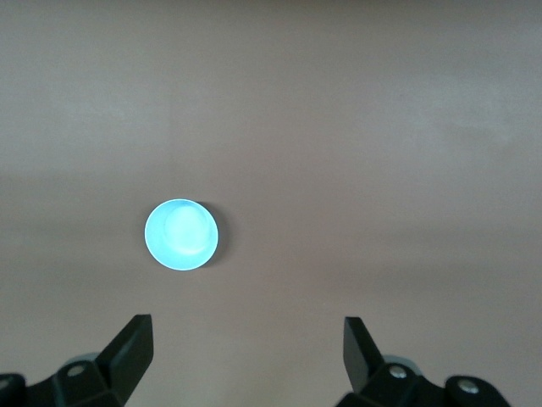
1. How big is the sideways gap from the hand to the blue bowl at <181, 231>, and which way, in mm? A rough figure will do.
My estimate is 146 mm to the left.
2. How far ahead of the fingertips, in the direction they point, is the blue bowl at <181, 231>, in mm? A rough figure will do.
Approximately 411 mm.
